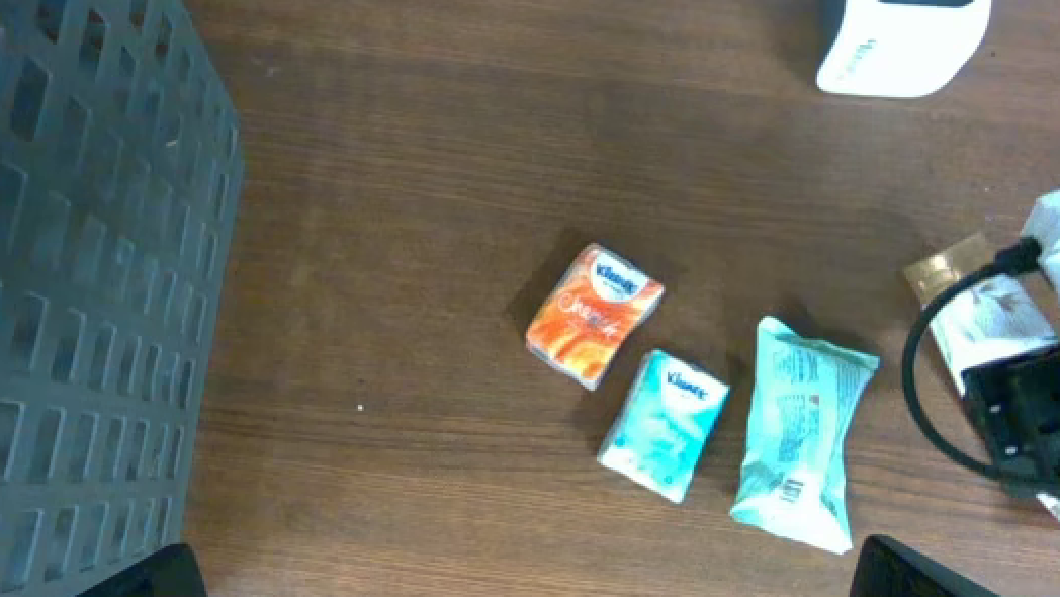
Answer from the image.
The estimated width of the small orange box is 5.1 cm.
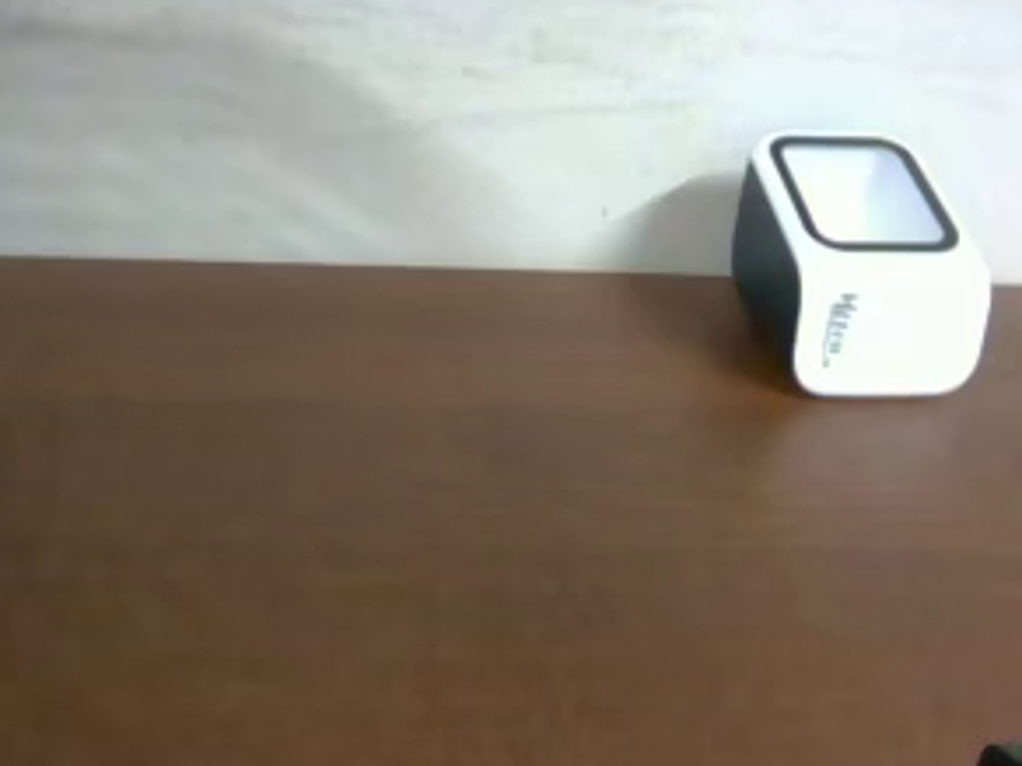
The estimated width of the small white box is 11.8 cm.
